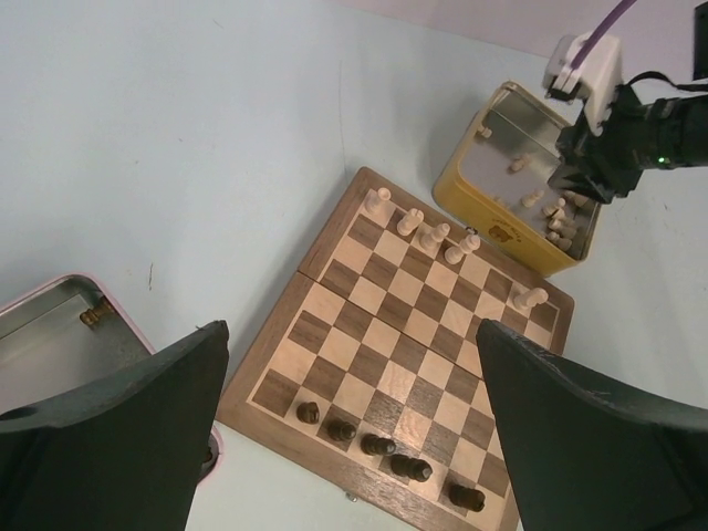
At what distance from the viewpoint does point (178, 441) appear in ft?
0.353

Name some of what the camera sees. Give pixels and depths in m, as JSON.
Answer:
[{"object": "yellow tin", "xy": [487, 227], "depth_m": 0.490}]

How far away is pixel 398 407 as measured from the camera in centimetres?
38.6

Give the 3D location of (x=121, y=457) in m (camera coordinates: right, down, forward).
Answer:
(-0.045, 0.036, 0.082)

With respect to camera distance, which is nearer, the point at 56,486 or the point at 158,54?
the point at 56,486

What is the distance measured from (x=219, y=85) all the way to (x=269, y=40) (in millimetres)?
92

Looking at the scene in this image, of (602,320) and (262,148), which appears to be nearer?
(262,148)

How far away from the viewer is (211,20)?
1.593ft

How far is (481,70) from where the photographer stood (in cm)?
59.9

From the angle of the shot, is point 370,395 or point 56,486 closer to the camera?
point 56,486

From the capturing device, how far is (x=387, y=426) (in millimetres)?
378

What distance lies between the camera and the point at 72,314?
1.134 ft

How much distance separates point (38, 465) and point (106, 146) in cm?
41.7

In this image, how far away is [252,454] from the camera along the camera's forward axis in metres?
0.360

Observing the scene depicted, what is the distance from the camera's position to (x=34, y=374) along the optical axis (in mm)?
326

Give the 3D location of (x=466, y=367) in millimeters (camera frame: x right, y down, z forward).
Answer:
(105, 96, 419)

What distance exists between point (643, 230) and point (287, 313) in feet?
1.698

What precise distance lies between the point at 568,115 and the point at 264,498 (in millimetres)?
624
